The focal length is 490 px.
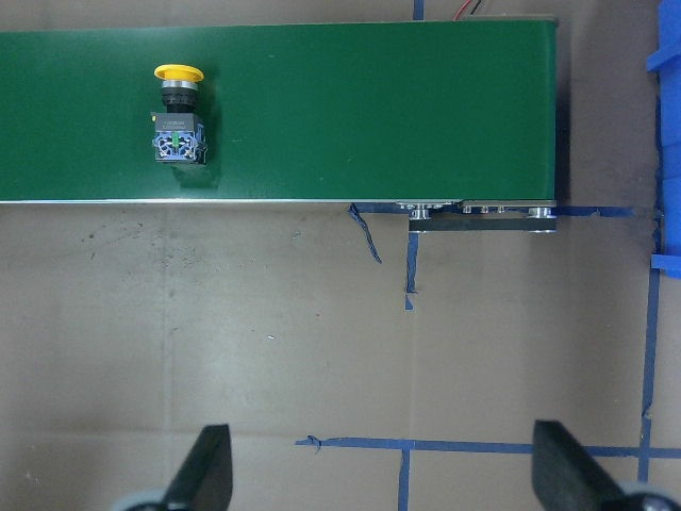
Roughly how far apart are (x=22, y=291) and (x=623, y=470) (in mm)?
638

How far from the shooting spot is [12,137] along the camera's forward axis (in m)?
0.43

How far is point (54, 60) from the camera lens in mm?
432

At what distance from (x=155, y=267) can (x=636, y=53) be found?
52.1 centimetres

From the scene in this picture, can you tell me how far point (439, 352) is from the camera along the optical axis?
19.54 inches

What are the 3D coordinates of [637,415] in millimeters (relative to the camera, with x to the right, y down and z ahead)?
(293, 159, 490)

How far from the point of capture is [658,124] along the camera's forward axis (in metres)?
0.48

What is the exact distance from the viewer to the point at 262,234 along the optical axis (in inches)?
19.70

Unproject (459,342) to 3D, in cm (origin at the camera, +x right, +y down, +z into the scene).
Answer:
(11.6, 8.7, 49.5)

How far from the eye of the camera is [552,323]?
49.0 cm

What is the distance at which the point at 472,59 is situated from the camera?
1.363 ft

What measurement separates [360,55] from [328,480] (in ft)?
1.34

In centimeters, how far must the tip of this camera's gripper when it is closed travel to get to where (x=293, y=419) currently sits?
36.7

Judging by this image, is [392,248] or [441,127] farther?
[392,248]

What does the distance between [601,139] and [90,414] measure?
0.59 m

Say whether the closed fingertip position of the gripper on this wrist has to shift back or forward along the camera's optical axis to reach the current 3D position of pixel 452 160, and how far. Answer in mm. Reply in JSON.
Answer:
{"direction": "forward", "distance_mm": 258}

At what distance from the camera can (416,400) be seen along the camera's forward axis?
0.50m

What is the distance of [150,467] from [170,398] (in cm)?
7.7

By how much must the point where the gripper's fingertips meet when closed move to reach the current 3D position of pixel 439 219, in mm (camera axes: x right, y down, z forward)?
(76, -90, 285)

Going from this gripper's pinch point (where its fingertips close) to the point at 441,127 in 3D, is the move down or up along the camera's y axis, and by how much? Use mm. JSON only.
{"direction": "up", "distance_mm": 166}

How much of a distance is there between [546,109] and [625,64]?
137mm

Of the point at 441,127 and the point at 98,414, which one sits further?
the point at 98,414

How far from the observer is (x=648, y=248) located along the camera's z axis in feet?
1.59

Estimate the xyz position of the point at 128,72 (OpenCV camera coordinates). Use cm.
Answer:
(-18.7, -15.9, 43.0)
